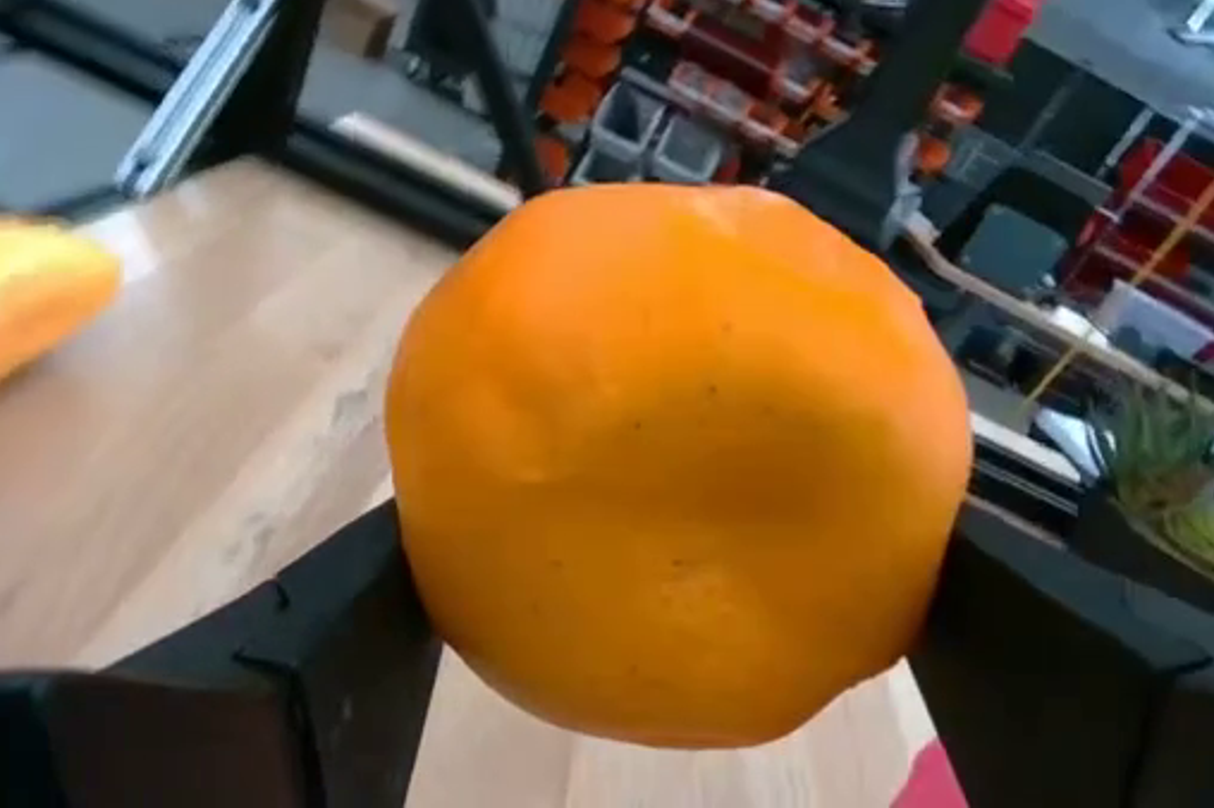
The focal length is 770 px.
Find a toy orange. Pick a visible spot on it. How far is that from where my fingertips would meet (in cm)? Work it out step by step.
Where the fingertips would meet: pixel (666, 508), depth ~ 10.9 cm
Toy orange: pixel (682, 417), depth ~ 7.0 cm
Forward = object depth - fingertip depth = 7.0 - 10.9 = -3.9 cm
Right of the fingertips ~ -0.2 cm
Down from the fingertips ~ -1.5 cm
Total distance = sqrt(forward**2 + right**2 + down**2) = sqrt((-3.9)**2 + (-0.2)**2 + (-1.5)**2) = 4.2 cm
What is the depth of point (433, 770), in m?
0.215
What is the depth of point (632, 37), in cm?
213.0
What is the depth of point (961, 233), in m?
1.996
